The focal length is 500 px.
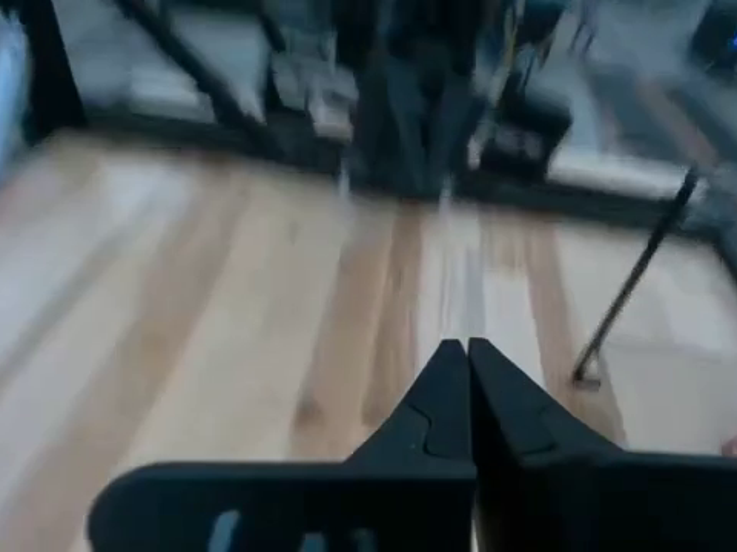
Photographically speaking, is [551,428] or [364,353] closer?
[551,428]

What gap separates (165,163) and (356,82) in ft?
0.966

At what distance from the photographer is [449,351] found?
9.7cm

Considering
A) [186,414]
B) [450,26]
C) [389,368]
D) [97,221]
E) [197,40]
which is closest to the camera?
[450,26]

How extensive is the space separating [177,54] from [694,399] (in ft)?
1.664

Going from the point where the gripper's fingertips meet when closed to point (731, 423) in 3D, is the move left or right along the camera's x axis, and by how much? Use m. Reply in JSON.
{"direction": "right", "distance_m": 0.203}

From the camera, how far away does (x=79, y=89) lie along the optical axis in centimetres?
53.4

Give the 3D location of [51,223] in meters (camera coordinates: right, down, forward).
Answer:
(-0.259, -0.043, 0.428)

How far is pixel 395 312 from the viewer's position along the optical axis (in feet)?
1.285

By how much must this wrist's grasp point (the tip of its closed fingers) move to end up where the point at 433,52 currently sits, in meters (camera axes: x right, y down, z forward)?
(0.016, -0.140, 0.160)

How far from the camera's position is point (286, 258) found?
0.425 meters

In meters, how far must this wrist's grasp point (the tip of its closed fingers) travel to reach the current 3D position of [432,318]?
0.284

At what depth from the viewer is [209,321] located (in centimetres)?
36.8

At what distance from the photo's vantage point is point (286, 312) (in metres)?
0.382

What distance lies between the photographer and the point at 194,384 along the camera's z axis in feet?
1.082

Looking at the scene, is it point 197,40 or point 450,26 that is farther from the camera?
point 197,40

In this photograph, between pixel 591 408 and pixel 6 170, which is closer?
pixel 591 408

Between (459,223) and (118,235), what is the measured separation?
301 millimetres

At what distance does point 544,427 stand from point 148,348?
1.085ft

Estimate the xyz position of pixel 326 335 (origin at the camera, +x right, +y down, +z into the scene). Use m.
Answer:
(-0.030, 0.043, 0.369)

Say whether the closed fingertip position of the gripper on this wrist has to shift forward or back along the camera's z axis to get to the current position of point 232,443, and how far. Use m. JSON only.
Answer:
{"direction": "forward", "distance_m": 0.194}

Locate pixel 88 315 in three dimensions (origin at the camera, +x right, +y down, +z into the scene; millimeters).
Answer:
(-195, 28, 363)

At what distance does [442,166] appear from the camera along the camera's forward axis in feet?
0.824

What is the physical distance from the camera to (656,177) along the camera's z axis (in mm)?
557

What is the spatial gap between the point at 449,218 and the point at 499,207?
0.062m

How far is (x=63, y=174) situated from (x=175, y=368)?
26.0cm

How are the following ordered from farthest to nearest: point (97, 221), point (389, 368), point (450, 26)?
1. point (97, 221)
2. point (389, 368)
3. point (450, 26)
